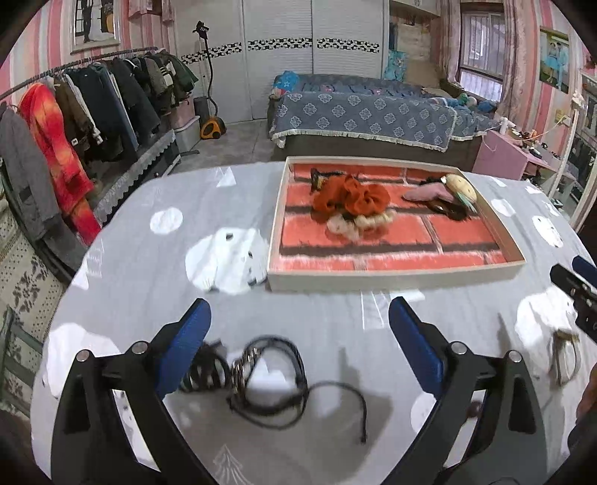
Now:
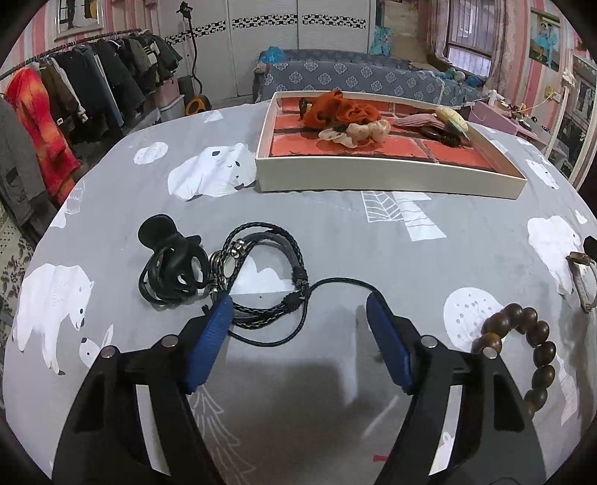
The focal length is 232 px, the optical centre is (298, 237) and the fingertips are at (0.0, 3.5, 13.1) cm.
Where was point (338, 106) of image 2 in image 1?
[347, 196]
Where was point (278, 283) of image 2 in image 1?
[284, 384]
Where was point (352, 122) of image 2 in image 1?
[360, 215]
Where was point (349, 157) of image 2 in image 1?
[353, 265]
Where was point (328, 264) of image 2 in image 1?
[326, 369]
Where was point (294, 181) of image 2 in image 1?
[302, 286]
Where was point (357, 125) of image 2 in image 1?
[364, 219]
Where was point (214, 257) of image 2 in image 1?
[234, 365]
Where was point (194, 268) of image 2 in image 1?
[217, 366]
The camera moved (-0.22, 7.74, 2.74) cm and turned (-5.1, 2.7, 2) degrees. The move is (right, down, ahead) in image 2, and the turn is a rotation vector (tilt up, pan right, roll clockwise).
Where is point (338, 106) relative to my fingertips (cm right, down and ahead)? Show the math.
Same point in image 1: (347, 196)
Lens distortion: too large to triangulate
Depth ~ 23.9 cm
Right of the camera ~ 4.8 cm
Down from the camera ~ -15.5 cm
From the fingertips = (right, down, depth) - fingertips = (4.8, -15.5, 23.9) - (0.0, 3.5, 13.1) = (4.8, -19.0, 10.8) cm
Between the fingers? no
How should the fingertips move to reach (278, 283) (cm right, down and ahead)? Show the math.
Same point in image 1: (284, 384)
Lens distortion: too large to triangulate
Depth ~ 14.5 cm
Right of the camera = (x - centre x) * depth / focal length = (278 - 298) * 14.5 / 232 = -1.2 cm
Down from the camera = (y - centre y) * depth / focal length = (283 - 237) * 14.5 / 232 = 2.9 cm
From the fingertips = (right, down, depth) - fingertips = (-1.2, 2.9, 14.5) - (0.0, 3.5, 13.1) = (-1.2, -0.6, 1.4) cm
Between the fingers? no
